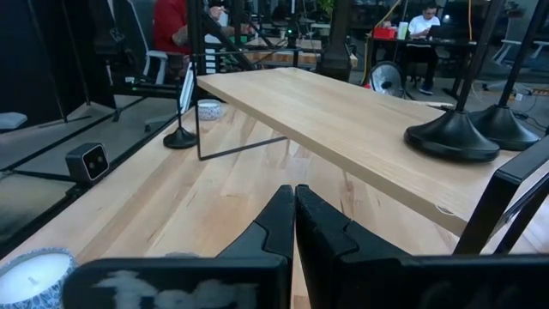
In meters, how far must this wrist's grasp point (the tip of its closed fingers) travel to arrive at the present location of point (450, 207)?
0.110

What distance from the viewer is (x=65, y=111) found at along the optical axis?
2.780 meters

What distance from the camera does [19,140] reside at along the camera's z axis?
2.296m

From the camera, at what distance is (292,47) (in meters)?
1.669

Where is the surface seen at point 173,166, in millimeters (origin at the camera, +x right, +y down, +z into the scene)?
(-168, 21, 471)

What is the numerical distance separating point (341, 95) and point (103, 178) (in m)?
0.374

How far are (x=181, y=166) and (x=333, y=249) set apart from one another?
0.442 meters

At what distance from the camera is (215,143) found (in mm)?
553

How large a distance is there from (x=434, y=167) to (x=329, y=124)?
3.94 inches

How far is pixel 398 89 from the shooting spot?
3.134 m

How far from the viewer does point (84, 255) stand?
11.68 inches

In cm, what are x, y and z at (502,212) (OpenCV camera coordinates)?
(11.3, 2.9, 13.6)

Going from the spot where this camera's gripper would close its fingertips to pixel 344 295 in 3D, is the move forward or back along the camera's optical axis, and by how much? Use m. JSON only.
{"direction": "back", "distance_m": 0.050}

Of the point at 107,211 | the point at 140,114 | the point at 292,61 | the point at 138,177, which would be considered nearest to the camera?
the point at 107,211

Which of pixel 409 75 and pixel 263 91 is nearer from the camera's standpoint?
pixel 263 91

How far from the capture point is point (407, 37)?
10.792 feet

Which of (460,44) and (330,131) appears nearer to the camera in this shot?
(330,131)

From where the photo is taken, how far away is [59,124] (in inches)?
103.20

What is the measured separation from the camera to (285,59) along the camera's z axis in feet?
5.483

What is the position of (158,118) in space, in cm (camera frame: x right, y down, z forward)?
(-108.3, -33.5, 263.0)

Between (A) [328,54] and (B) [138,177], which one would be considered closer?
(B) [138,177]

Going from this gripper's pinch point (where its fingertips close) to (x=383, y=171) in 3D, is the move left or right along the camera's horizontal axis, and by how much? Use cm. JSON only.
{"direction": "right", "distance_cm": 6.8}

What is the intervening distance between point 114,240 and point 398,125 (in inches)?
13.15

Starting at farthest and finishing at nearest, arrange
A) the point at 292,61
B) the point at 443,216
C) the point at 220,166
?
the point at 292,61 → the point at 220,166 → the point at 443,216

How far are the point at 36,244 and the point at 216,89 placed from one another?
0.891 ft

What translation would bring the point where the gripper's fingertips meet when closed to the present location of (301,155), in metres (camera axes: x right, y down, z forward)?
(0.042, -0.015, 0.417)

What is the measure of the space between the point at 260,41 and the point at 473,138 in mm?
2039
